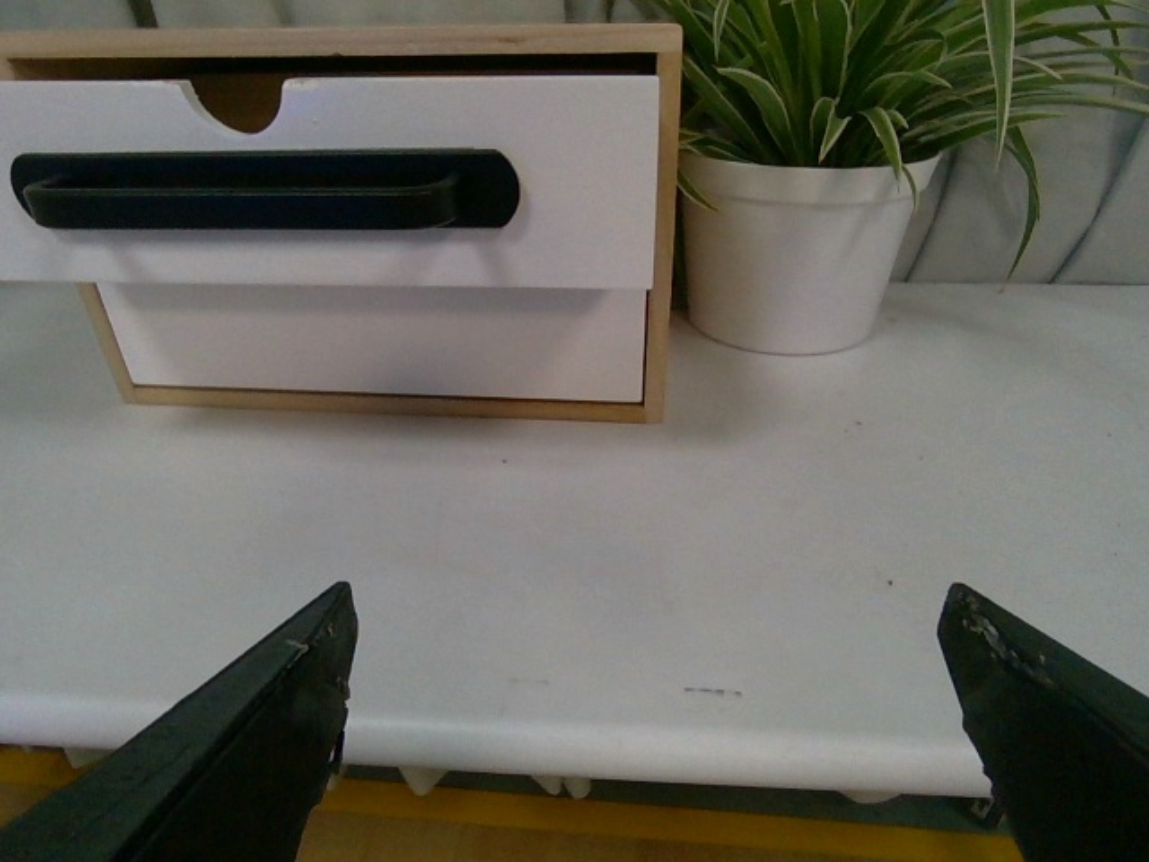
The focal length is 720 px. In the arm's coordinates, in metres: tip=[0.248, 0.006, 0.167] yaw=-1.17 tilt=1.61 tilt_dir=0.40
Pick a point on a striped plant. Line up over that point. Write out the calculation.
Striped plant: at (792, 81)
Spot straight below the gripper: below the image
Gap right in the image ≈ 0.131 m
Gap up in the image ≈ 0.422 m
Image right, in the arm's axes = (cos(yaw), sin(yaw)) = (cos(-1.17), sin(-1.17)) = (0.390, -0.921)
Image up, in the arm's axes = (-sin(yaw), cos(yaw)) = (0.921, 0.390)
Move = gap right * image right + gap up * image up = 0.131 * (0.390, -0.921) + 0.422 * (0.921, 0.390) = (0.440, 0.044) m
Goal = tip + move = (0.248, 0.006) + (0.440, 0.044) = (0.688, 0.050) m
Length of the move = sqrt(0.440^2 + 0.044^2) = 0.442 m
Lined up already (within 0.02 m)? 0.442 >= 0.02, so no
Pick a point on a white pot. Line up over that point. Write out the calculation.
White pot: at (796, 250)
Spot straight below the gripper: below the image
Gap right in the image ≈ 0.137 m
Gap up in the image ≈ 0.392 m
Image right, in the arm's axes = (cos(yaw), sin(yaw)) = (cos(-1.17), sin(-1.17)) = (0.390, -0.921)
Image up, in the arm's axes = (-sin(yaw), cos(yaw)) = (0.921, 0.390)
Move = gap right * image right + gap up * image up = 0.137 * (0.390, -0.921) + 0.392 * (0.921, 0.390) = (0.414, 0.027) m
Goal = tip + move = (0.248, 0.006) + (0.414, 0.027) = (0.662, 0.033) m
Length of the move = sqrt(0.414^2 + 0.027^2) = 0.415 m
Lined up already (within 0.02 m)? 0.415 >= 0.02, so no
